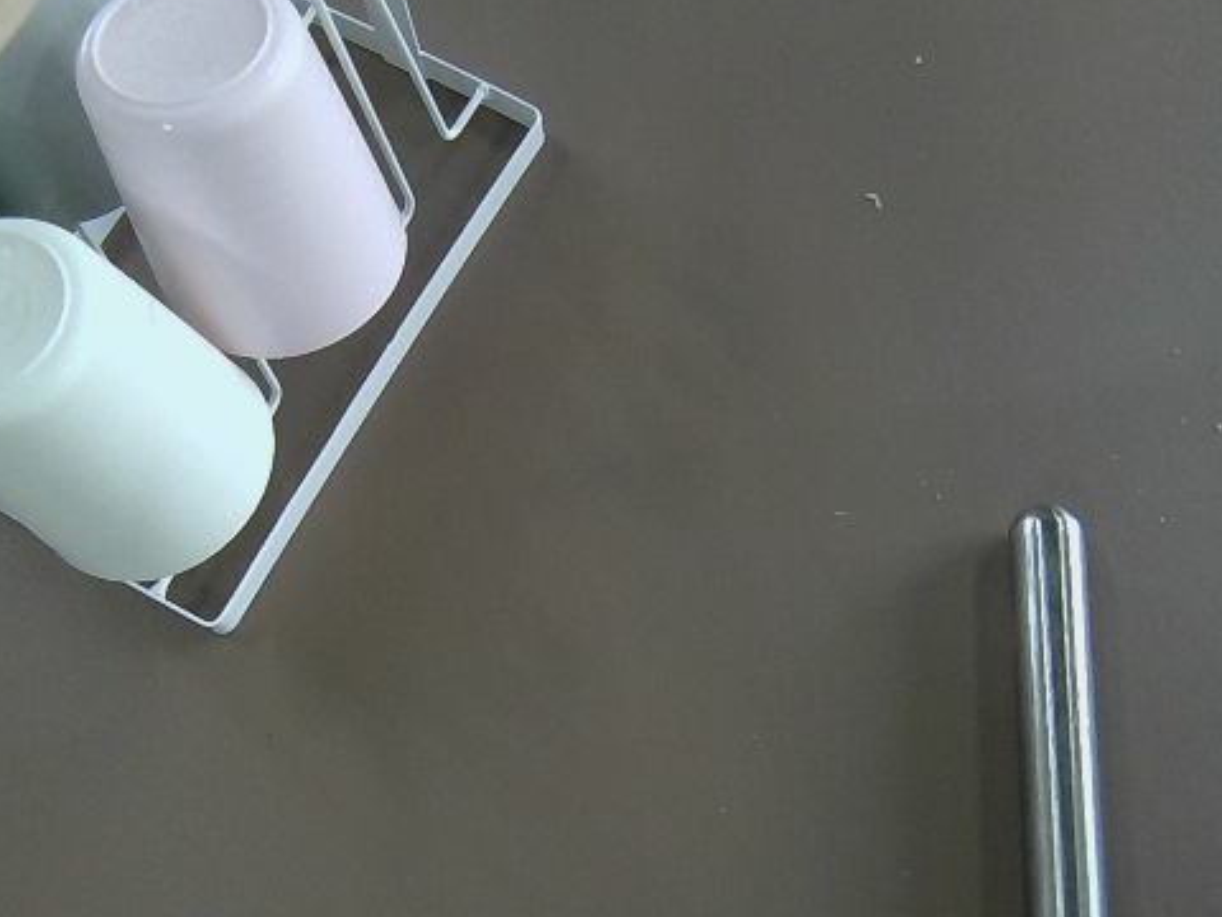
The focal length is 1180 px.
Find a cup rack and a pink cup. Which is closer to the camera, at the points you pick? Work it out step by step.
Cup rack: pixel (316, 385), depth ~ 43.8 cm
Pink cup: pixel (266, 215), depth ~ 30.5 cm
Comparison: 30.5 < 43.8
Answer: pink cup
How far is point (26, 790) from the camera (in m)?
0.408
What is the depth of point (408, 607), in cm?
41.8
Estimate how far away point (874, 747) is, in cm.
40.0
